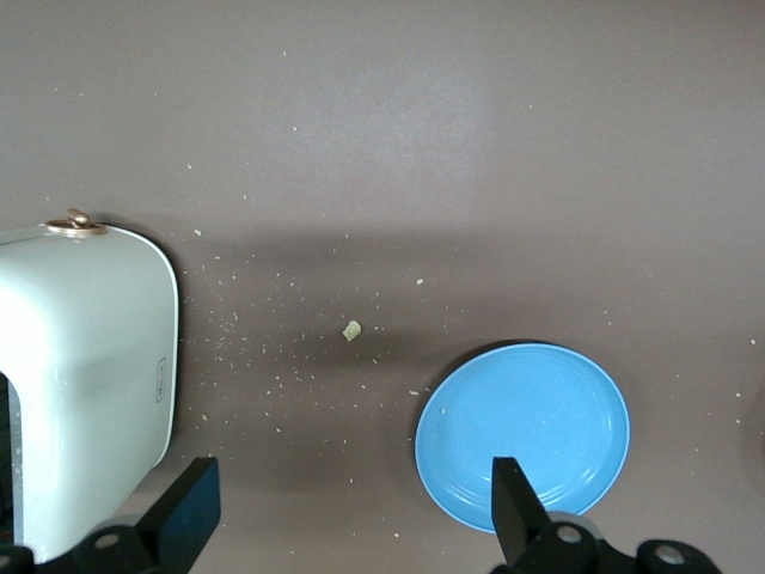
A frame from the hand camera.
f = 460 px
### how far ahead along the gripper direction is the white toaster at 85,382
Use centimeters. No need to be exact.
11

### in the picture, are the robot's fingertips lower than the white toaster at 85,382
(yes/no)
Yes

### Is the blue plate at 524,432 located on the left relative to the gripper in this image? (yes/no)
No

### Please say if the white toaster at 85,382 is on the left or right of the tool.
left

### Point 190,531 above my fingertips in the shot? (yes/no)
No

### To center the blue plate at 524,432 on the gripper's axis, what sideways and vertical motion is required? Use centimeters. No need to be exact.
right by 14, down by 10

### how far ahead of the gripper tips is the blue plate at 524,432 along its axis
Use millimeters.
270

